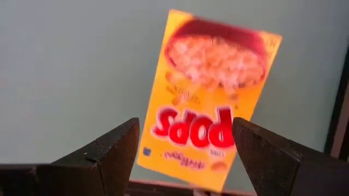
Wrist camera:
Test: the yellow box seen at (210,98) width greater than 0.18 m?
no
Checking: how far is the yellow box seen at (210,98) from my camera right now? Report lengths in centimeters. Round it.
13 cm
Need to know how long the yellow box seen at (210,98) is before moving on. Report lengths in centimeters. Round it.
12 cm
